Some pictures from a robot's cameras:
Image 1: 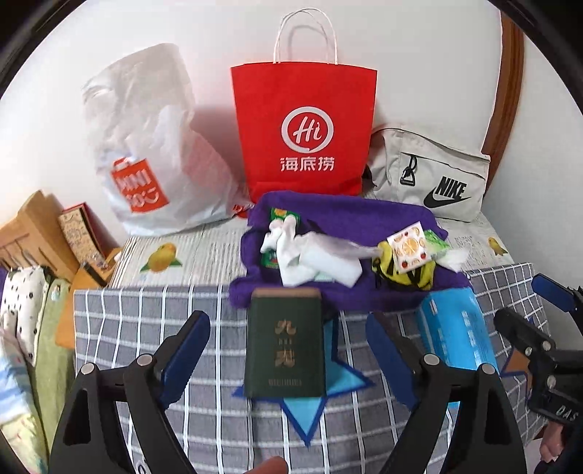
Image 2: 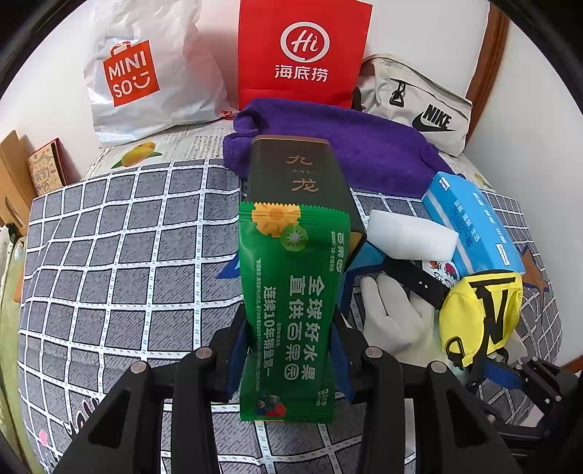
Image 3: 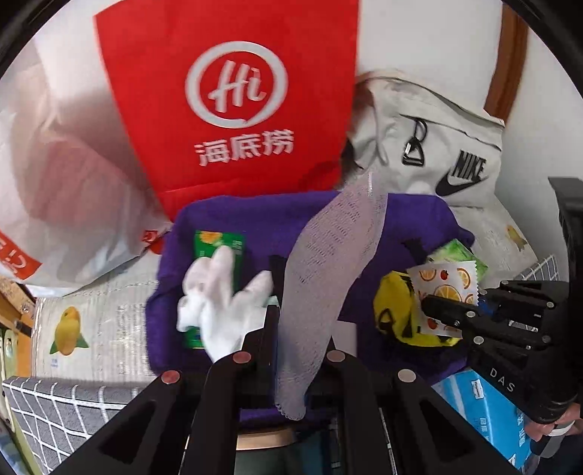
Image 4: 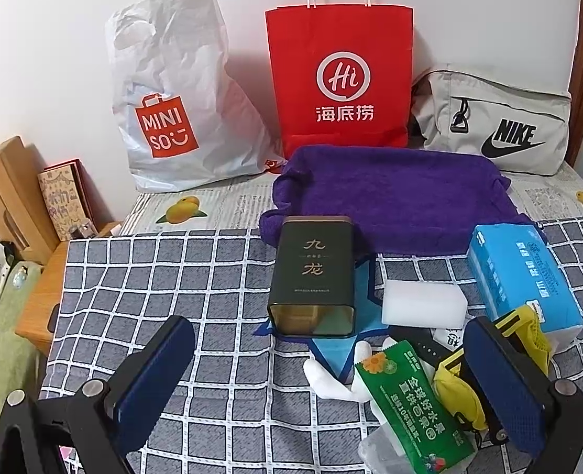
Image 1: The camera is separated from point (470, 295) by 24 cm.
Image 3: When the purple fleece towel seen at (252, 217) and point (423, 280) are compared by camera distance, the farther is the purple fleece towel seen at (252, 217).
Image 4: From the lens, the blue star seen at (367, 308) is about 34 cm away.
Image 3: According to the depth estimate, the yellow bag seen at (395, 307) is 18 cm from the camera.
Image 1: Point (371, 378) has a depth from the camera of 23 cm.
